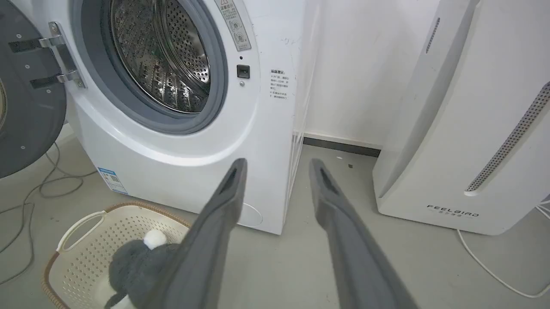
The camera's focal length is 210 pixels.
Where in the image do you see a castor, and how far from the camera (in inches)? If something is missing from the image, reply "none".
none

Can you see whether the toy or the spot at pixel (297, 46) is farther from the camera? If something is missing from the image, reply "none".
toy

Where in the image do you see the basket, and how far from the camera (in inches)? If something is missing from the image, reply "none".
(86, 240), 18.8 in

